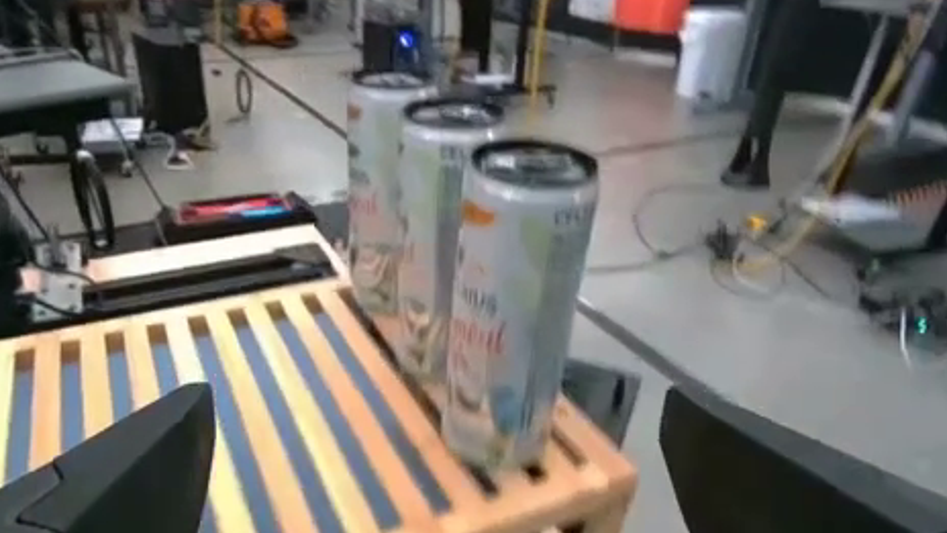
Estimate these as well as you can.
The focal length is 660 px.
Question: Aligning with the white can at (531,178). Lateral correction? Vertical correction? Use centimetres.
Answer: right: 4.8 and up: 0.9

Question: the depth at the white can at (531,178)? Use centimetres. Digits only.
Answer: 26.7

